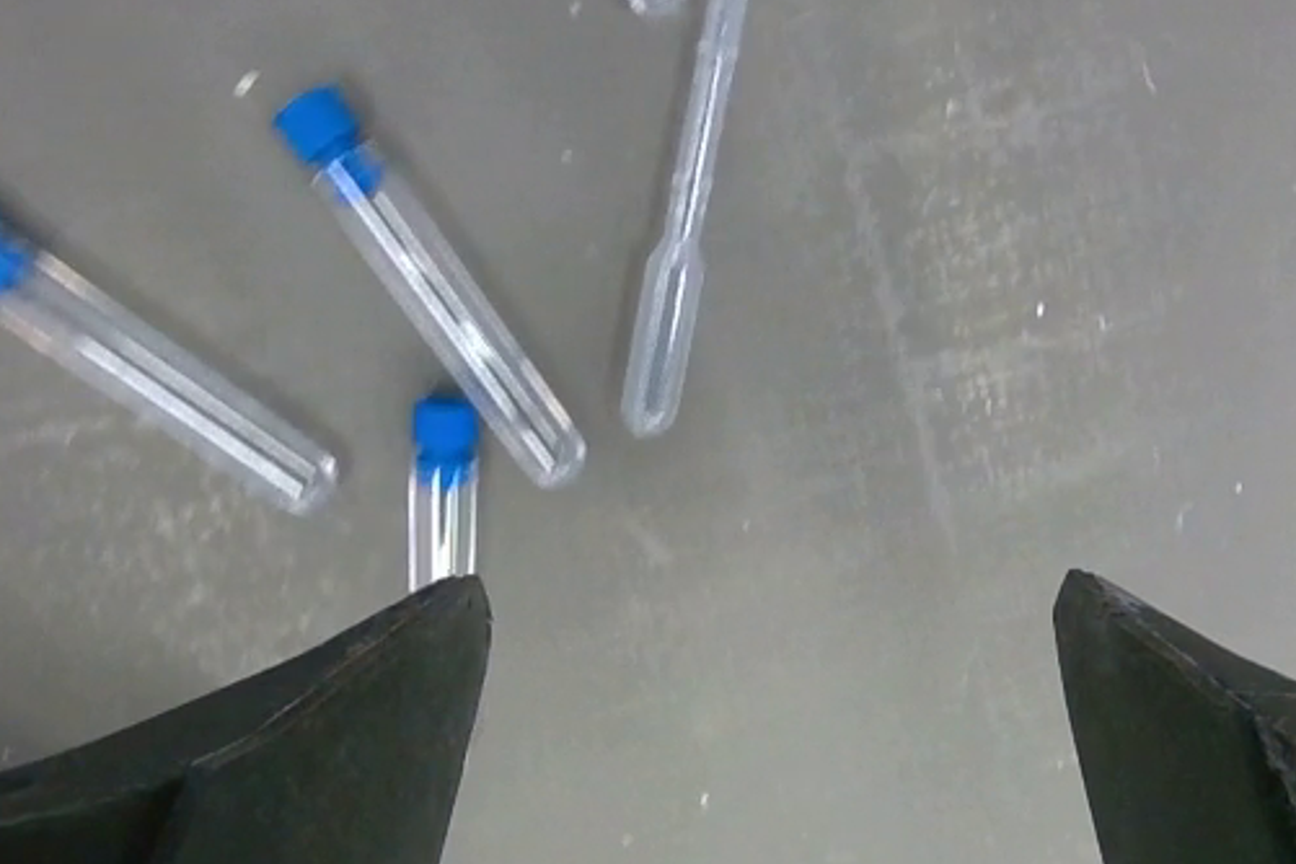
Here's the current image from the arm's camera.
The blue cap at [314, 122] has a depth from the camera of 18 cm.
